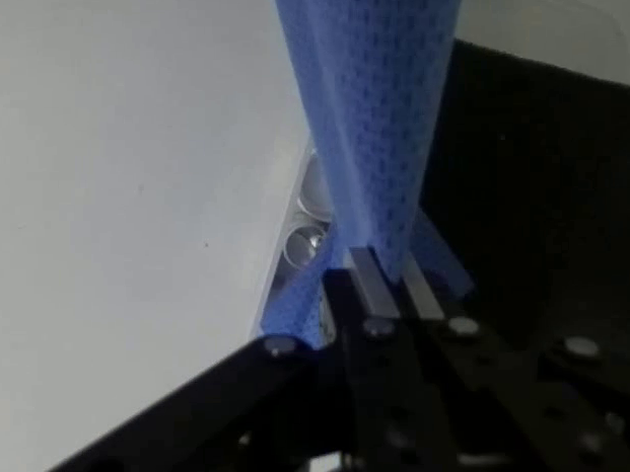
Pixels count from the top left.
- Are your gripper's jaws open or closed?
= Closed or nearly closed
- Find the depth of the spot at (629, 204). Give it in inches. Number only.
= 10.9
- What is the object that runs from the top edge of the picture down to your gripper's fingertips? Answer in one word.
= Cloth
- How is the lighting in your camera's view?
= The lighting is dim, with the right side and the bottom of the picture very dark.
